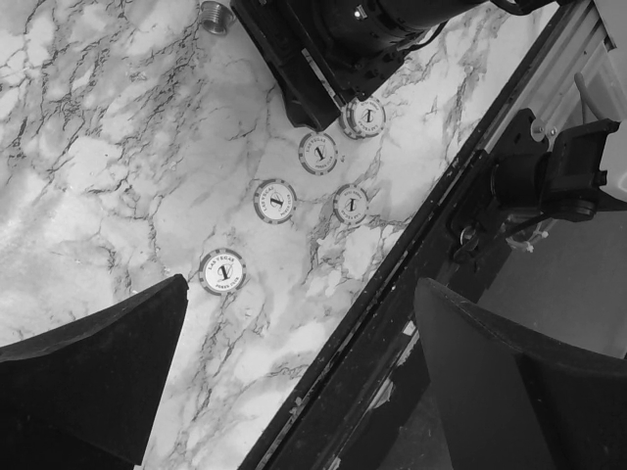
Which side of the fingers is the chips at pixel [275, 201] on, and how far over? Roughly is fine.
0.03m left

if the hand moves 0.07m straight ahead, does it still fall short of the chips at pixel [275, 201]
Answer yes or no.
Yes

